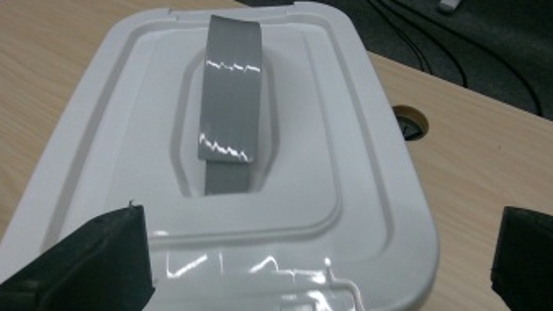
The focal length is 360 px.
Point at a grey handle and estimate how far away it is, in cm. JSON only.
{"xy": [229, 102], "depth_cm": 17.9}
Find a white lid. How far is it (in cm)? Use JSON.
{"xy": [221, 185], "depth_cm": 18.1}
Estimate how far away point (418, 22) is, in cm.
141.6
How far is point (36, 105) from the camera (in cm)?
38.7
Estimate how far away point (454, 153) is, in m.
0.357
